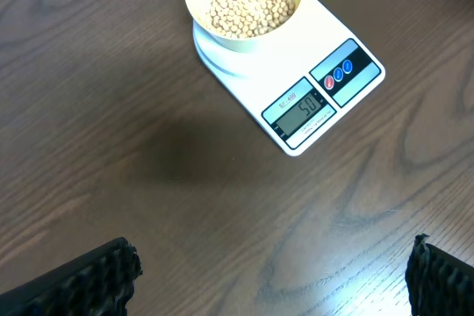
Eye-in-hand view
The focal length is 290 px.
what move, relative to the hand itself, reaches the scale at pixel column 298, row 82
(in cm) 2.7 cm to the right / 0.8 cm up / 25.5 cm forward
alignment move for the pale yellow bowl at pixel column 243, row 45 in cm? 3.0 cm to the left / 4.9 cm up
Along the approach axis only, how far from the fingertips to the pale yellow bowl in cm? 23.0 cm
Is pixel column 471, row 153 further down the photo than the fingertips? no
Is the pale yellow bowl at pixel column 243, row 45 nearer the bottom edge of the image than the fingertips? no
